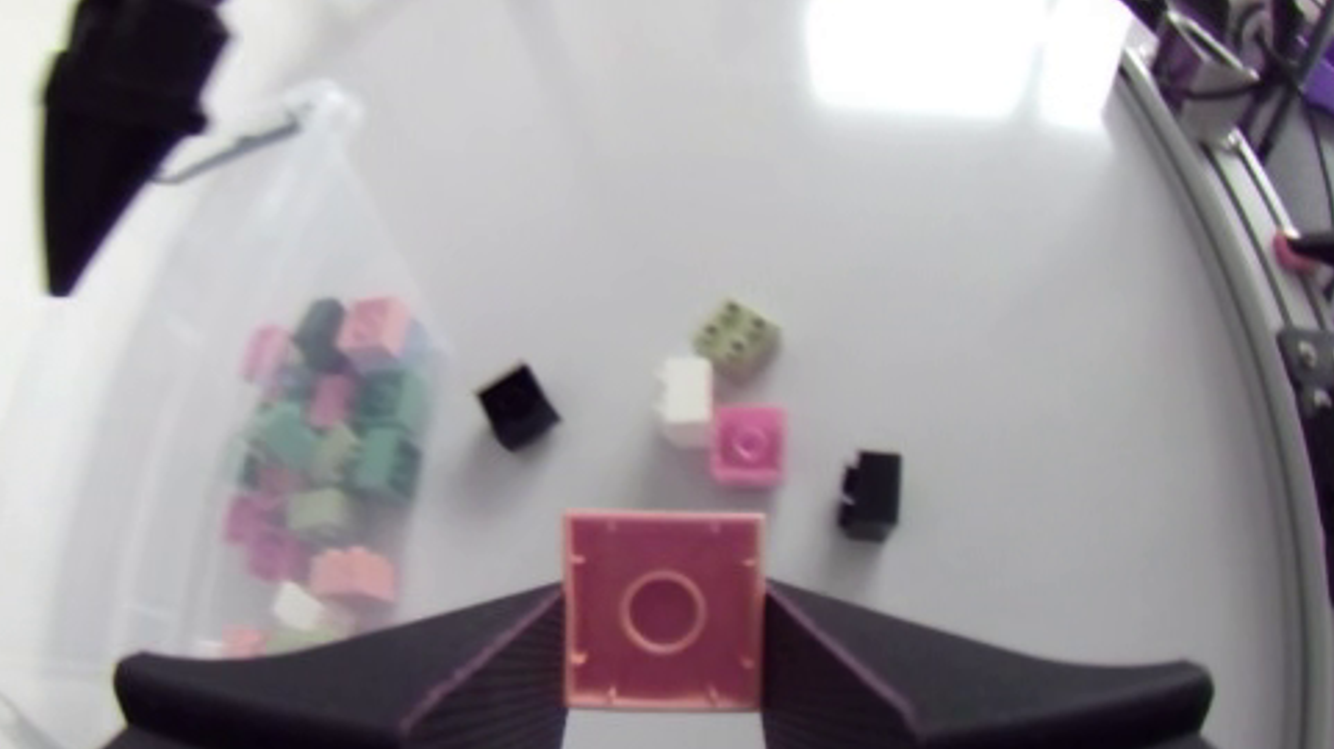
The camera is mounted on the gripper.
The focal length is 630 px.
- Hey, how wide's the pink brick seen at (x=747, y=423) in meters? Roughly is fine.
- 0.03 m
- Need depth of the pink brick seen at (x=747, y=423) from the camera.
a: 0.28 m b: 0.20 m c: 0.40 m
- a: 0.28 m
